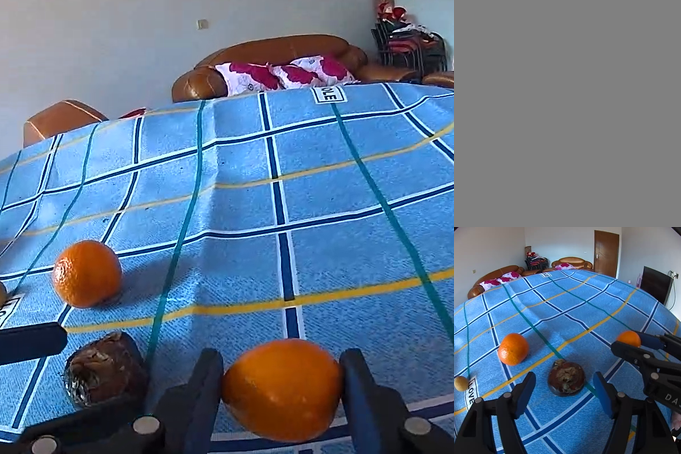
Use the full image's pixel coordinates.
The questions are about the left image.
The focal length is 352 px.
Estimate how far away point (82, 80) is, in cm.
198.1
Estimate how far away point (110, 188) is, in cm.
36.1
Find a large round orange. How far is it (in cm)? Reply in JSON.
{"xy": [87, 273], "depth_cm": 18.9}
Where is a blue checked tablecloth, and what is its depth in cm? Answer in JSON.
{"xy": [389, 240], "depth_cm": 22.1}
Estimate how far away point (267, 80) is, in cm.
224.0
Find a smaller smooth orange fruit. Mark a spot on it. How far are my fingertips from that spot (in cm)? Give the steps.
Where the fingertips would meet: at (281, 364), depth ≈ 12.9 cm
Smaller smooth orange fruit: at (283, 389), depth ≈ 9.9 cm
Ahead = object depth − fingertip depth = 9.9 − 12.9 = -3.0 cm
Right of the fingertips ≈ 0.0 cm
Down from the fingertips ≈ -0.1 cm
Distance = √(ahead² + right² + down²) = √((-3.0)² + 0.0² + (-0.1)²) = 3.0 cm
